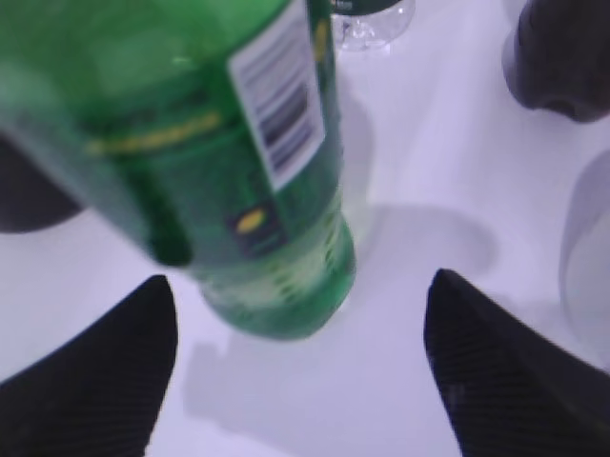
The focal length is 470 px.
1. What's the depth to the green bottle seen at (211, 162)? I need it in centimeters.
7.1 centimetres
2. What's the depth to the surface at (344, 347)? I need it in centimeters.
16.8 centimetres
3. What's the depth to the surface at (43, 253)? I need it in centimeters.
21.4 centimetres
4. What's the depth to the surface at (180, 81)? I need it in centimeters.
5.8 centimetres
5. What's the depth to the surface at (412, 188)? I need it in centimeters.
19.8 centimetres
